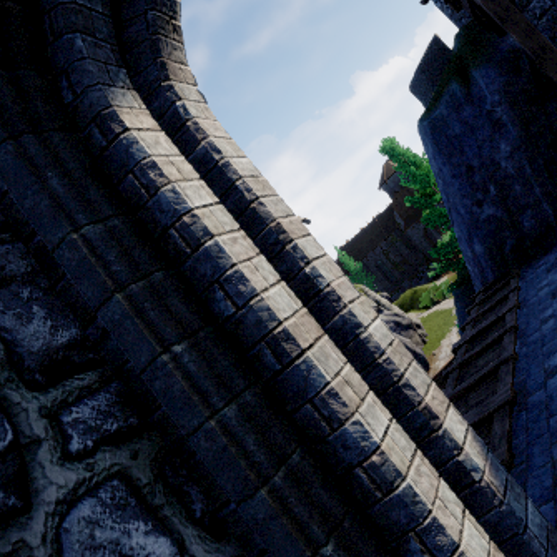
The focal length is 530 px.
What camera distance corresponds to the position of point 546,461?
3.34 m

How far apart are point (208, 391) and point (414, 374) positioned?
29.8 inches

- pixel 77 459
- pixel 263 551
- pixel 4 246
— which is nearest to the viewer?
pixel 77 459

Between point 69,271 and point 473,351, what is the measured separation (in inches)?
237

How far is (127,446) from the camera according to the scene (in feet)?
5.63

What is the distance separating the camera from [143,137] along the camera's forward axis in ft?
5.29

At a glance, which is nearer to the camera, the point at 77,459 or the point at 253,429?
the point at 253,429

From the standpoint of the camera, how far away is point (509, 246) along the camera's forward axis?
960 cm

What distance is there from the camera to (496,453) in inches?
148

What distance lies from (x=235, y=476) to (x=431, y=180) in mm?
21879

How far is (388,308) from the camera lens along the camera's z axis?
115ft

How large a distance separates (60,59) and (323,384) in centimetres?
123

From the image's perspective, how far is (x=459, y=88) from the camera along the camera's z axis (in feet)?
32.5

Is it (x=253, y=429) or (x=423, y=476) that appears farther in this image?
(x=423, y=476)

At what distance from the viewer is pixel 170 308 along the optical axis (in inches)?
57.6

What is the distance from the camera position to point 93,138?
1609 millimetres

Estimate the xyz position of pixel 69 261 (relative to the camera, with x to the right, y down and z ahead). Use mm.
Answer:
(-539, -55, 1451)

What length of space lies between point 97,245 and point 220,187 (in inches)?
21.6

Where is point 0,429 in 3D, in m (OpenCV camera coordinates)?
(-0.70, 0.37, 1.50)

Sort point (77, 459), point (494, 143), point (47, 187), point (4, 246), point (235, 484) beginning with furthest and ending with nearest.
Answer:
point (494, 143) → point (4, 246) → point (77, 459) → point (47, 187) → point (235, 484)

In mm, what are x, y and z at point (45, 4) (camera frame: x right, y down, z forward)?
(-696, -834, 1583)

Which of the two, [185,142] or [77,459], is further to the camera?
[185,142]

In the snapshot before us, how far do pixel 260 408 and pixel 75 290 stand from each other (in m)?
0.80
